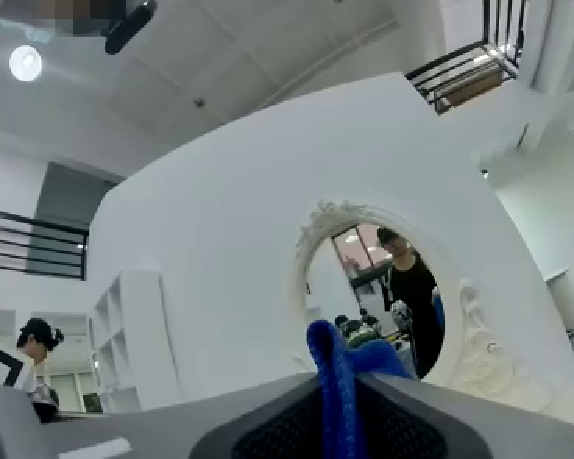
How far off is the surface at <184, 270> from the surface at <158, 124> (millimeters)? Roughly 4664 mm in a straight line.
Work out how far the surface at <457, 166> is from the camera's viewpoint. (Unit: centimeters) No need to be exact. It's about 62 cm away.
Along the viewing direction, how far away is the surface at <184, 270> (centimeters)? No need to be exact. It's roughly 132 cm from the lens.
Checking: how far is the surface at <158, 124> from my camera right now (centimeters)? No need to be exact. I'd say 470 cm.
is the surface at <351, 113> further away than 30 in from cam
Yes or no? Yes.
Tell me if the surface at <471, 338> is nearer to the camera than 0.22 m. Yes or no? No.
